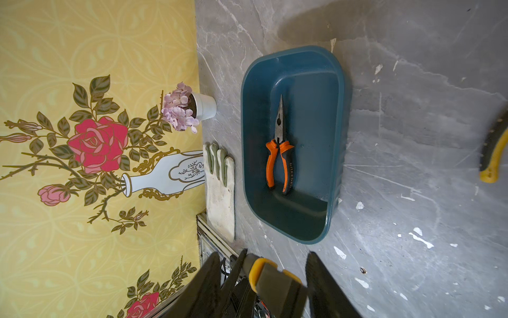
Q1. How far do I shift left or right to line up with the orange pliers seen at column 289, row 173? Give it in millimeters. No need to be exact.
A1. Right by 51mm

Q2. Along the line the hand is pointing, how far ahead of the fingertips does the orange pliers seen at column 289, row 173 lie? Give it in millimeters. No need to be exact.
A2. 206mm

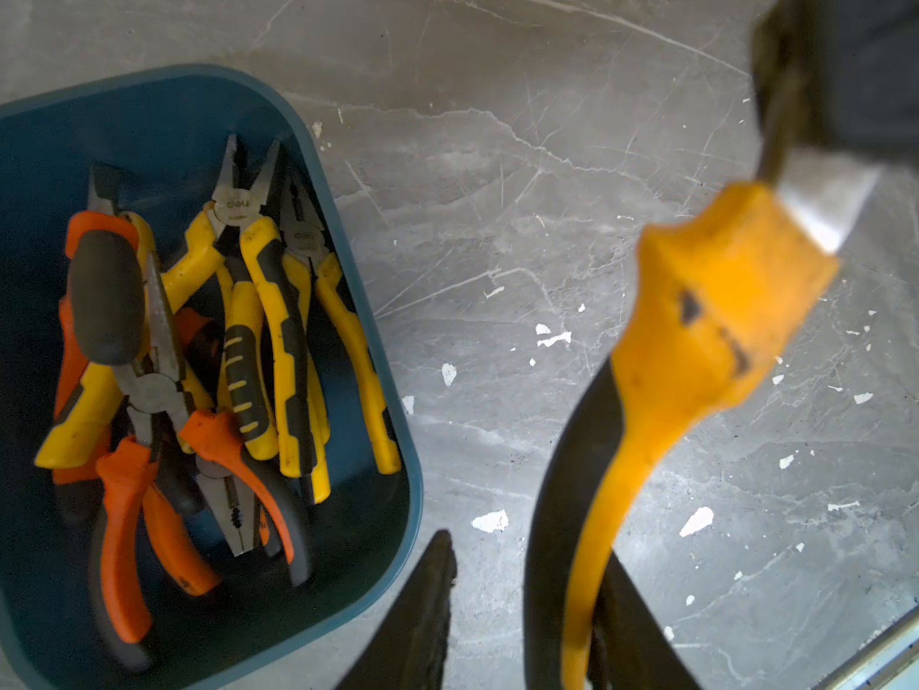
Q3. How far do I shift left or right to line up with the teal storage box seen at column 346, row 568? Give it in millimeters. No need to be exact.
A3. Left by 84mm

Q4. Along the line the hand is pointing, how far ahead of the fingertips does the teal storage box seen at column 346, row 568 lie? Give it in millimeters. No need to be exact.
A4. 61mm

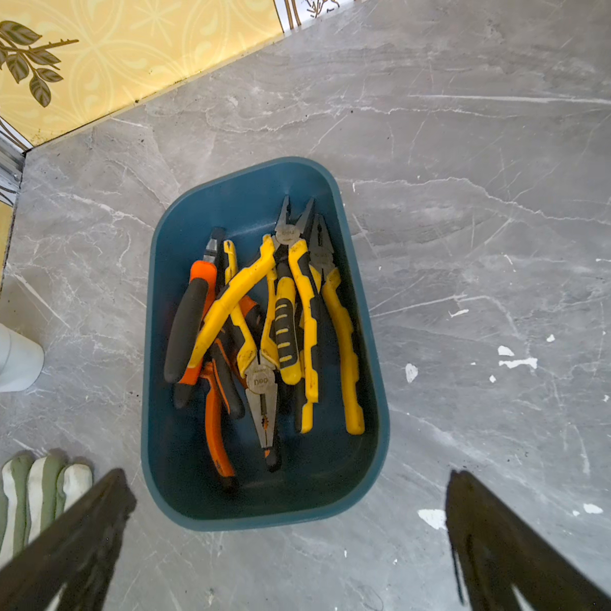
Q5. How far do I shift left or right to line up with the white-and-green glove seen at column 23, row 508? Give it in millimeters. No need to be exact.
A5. Left by 231mm

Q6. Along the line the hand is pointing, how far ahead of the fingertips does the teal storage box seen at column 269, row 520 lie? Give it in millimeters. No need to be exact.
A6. 55mm

